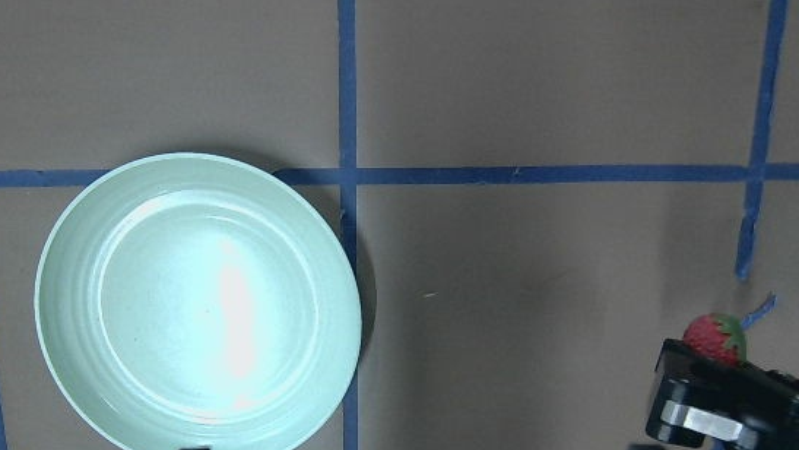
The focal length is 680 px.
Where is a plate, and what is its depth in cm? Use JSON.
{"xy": [199, 300], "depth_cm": 42.3}
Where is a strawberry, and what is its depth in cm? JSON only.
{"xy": [715, 336], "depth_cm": 36.3}
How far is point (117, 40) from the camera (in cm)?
39.3
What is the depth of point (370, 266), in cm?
41.9
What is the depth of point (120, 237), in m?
0.41
